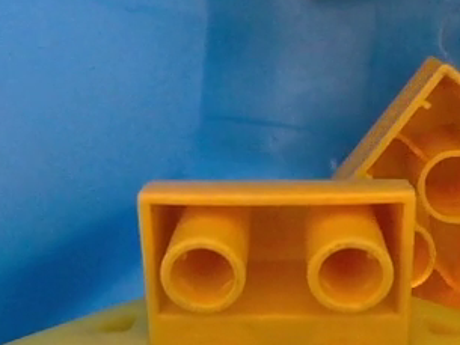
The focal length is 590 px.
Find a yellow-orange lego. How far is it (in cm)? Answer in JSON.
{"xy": [279, 296], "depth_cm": 7.2}
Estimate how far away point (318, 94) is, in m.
0.137
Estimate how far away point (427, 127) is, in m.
0.110
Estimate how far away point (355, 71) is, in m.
0.135
